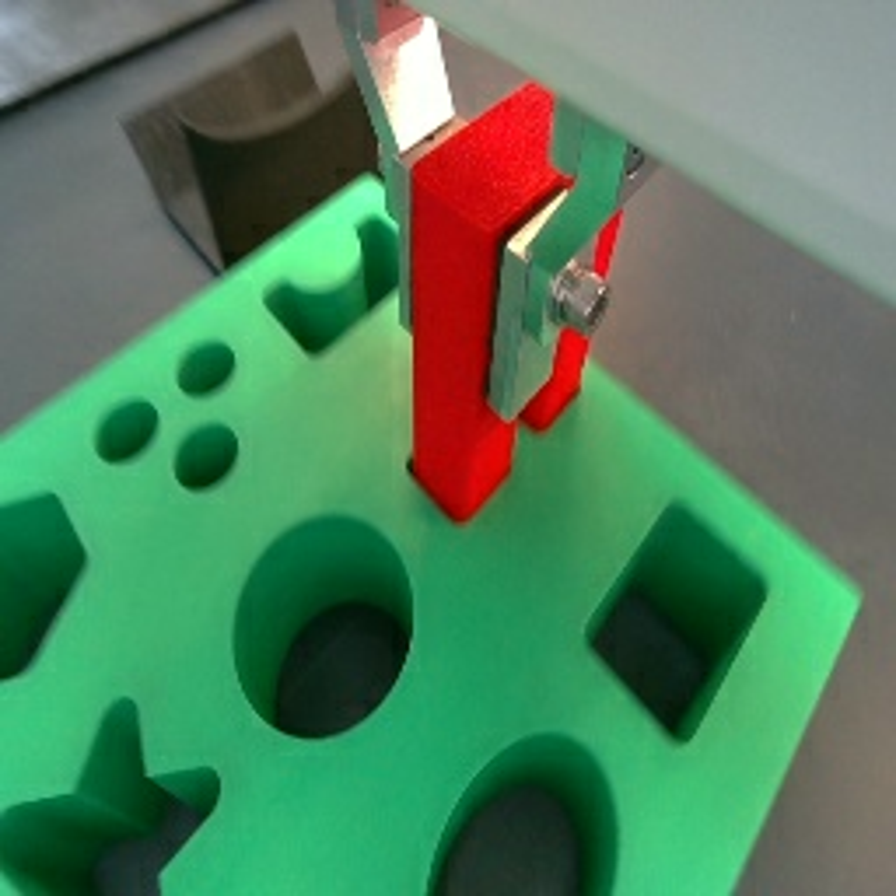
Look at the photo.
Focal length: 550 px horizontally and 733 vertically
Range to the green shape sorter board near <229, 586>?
16.5 centimeters
